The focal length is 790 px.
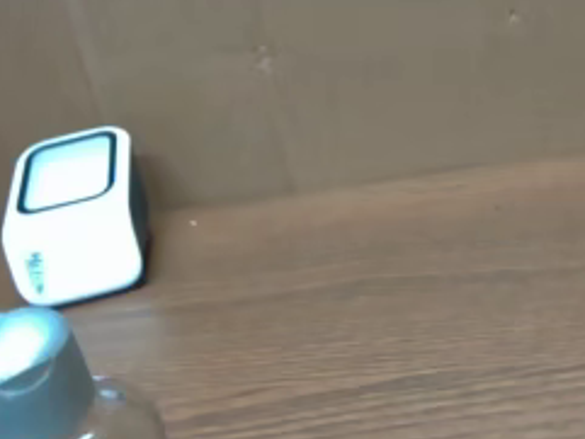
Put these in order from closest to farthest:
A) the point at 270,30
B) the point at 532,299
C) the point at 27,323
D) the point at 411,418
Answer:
the point at 27,323 < the point at 411,418 < the point at 532,299 < the point at 270,30

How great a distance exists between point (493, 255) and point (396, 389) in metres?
0.134

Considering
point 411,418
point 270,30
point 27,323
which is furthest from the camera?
point 270,30

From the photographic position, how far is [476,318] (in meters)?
0.438

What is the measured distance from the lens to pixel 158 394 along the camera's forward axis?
0.449 metres

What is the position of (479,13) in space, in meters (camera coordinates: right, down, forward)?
(0.135, -0.149, 0.556)

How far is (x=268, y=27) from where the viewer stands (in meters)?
0.599

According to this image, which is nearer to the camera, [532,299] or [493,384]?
[493,384]

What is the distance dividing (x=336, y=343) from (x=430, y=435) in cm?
9.8

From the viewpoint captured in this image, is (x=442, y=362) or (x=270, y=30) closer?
(x=442, y=362)

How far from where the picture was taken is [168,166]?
0.679 metres

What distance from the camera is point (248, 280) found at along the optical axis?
0.545 metres

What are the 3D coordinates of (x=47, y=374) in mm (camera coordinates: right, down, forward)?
(-59, 38, 197)

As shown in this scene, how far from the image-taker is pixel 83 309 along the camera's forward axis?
563 millimetres

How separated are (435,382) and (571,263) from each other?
0.129 meters

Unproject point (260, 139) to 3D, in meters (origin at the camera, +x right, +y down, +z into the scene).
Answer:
(-0.024, -0.065, 0.646)

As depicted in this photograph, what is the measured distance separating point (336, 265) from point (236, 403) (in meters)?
0.141

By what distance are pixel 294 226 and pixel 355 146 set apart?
84mm

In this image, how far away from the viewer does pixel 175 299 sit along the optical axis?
545 mm

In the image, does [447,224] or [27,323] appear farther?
[447,224]

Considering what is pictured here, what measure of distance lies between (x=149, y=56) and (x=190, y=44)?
0.037 m

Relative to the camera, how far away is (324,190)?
0.653 metres

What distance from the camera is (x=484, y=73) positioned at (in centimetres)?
57.7
